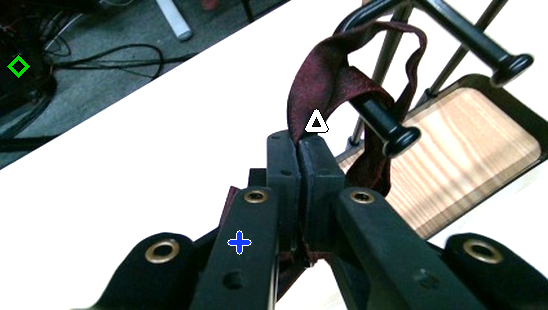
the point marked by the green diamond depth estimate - 48.0 inches
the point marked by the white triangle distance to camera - 4.0 inches
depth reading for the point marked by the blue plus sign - 2.3 inches
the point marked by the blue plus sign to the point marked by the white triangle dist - 2.2 inches
